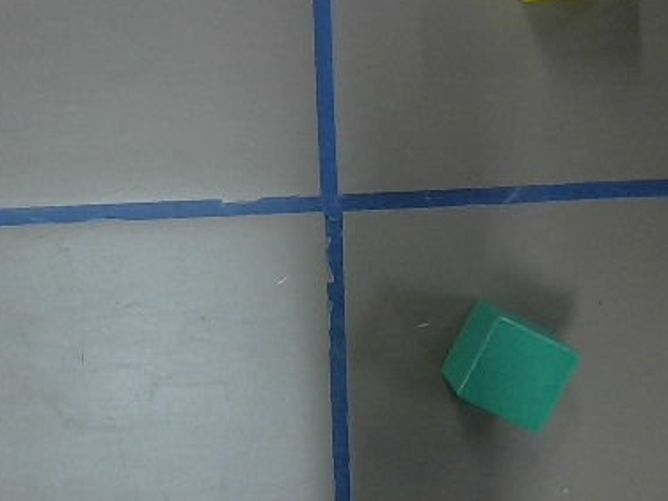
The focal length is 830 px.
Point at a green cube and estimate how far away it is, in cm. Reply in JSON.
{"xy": [503, 365], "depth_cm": 43.7}
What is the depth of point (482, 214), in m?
0.479
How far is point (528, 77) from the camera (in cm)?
46.6
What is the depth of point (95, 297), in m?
0.492
